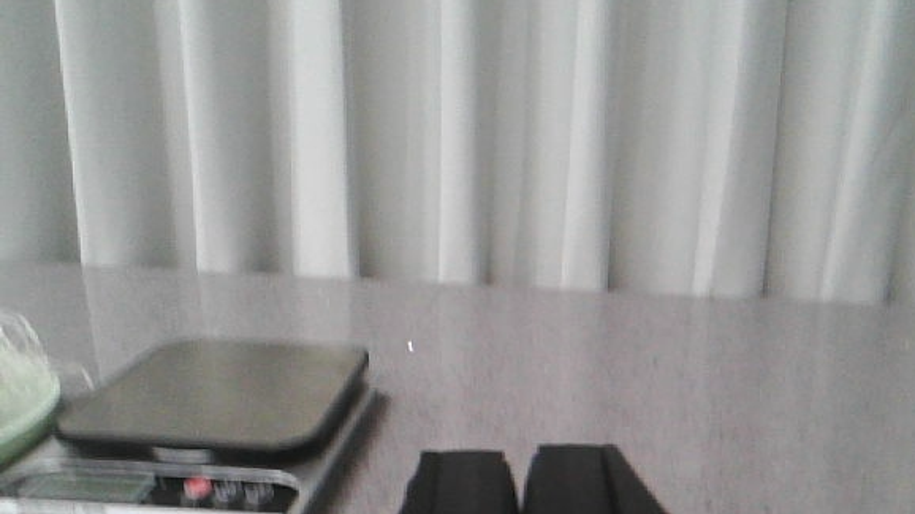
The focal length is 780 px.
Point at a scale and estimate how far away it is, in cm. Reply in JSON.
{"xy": [206, 454], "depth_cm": 38.0}
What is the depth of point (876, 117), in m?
0.737
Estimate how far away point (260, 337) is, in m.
0.641
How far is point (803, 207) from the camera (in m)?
0.784
